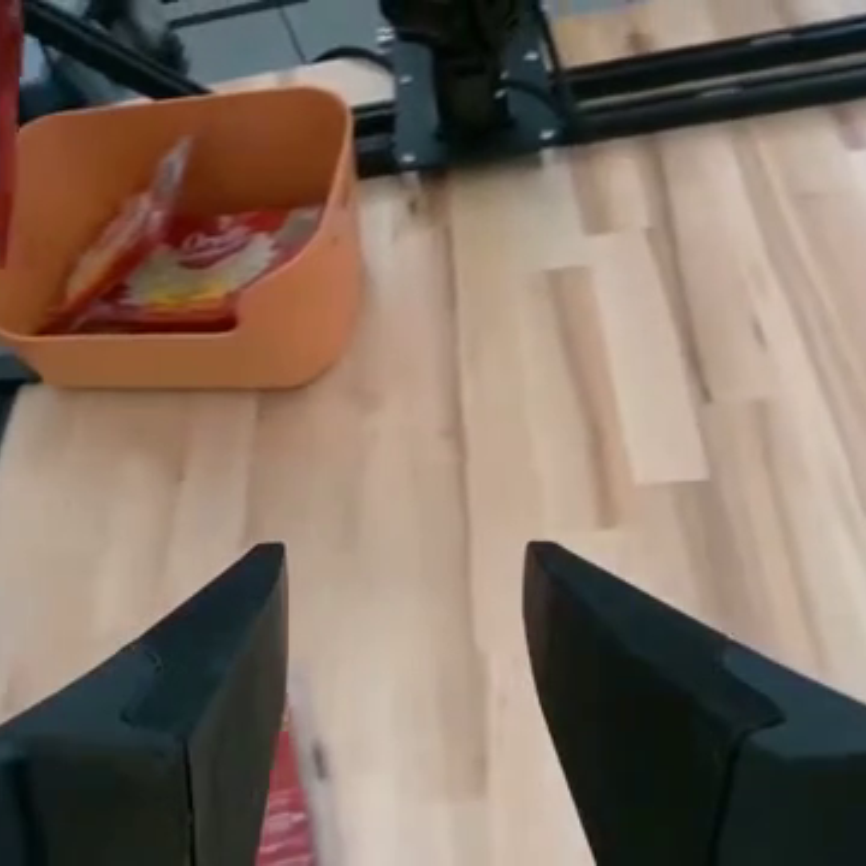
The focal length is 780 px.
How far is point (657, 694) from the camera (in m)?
0.07
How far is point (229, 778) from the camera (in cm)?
7.1
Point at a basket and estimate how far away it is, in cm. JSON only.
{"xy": [275, 159], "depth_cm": 56.1}
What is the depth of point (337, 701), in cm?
41.2
